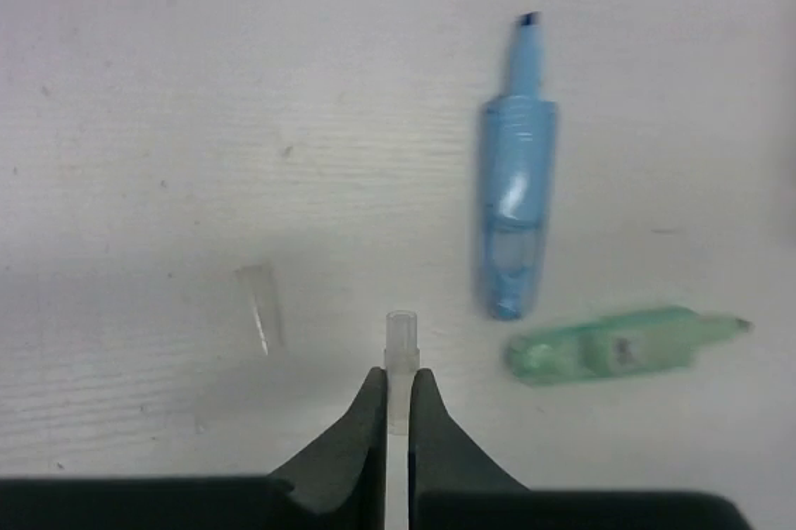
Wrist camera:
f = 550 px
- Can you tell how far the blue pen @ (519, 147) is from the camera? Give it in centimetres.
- 20.5 centimetres
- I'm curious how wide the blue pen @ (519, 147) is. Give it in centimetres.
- 2.9 centimetres
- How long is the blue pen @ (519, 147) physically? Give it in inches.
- 4.6 inches
